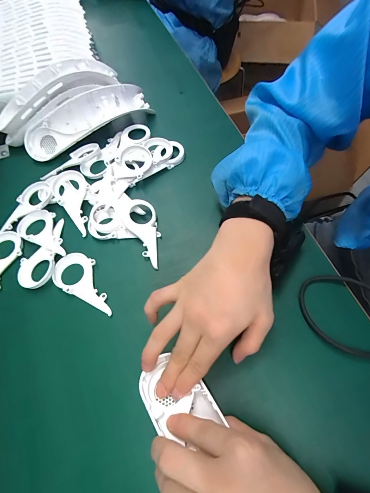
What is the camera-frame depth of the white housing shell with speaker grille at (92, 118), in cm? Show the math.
Opposite edges: (24, 146), (142, 91)
Physical span across the line of sight ≈ 19.6 cm
Span in pixels = sqrt((142 - 24)^2 + (146 - 91)^2) = 130 px
Focal length ≈ 260 px
Distance from the camera = focal length * physical span / span in pixels = 260 * 19.6 / 130 = 39.2 cm
